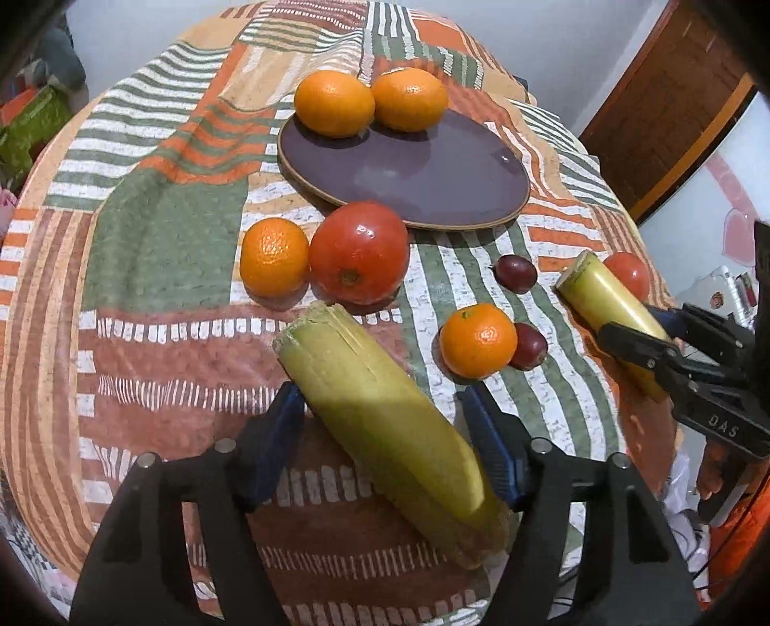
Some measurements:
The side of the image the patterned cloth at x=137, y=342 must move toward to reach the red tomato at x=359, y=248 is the right.
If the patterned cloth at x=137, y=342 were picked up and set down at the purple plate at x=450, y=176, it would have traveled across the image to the right.
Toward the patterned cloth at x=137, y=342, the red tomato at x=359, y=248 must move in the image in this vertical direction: down.
